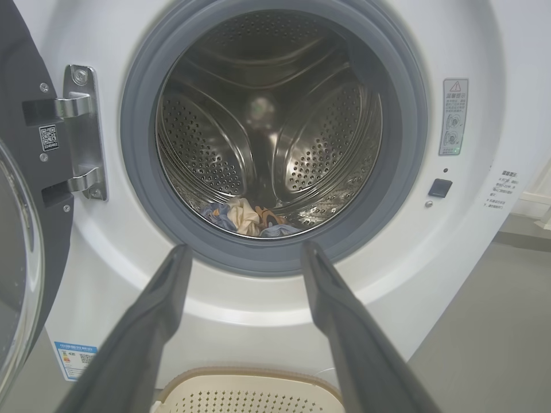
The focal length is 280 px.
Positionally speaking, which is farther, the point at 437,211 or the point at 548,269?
the point at 548,269

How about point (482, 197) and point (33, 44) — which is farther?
point (482, 197)

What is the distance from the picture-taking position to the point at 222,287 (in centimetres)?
38.8

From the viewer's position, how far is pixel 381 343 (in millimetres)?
63

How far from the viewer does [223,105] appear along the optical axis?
0.618 metres

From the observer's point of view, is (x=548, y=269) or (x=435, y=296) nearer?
(x=435, y=296)

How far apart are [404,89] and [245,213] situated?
28.9 cm

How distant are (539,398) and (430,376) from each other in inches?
10.48

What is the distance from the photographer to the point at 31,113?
0.207 m

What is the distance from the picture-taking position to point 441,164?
0.336 metres

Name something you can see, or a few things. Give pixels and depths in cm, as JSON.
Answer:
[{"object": "metal hinge", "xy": [84, 138], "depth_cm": 27.2}]

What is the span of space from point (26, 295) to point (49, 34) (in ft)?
0.748

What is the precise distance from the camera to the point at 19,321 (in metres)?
0.152

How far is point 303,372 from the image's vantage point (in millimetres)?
468

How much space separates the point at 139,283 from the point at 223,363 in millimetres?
201

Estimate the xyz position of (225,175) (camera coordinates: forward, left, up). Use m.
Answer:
(0.702, 0.127, 0.078)

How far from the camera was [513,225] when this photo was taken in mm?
1406

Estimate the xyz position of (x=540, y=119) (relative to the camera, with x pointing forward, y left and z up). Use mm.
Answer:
(302, -276, 91)
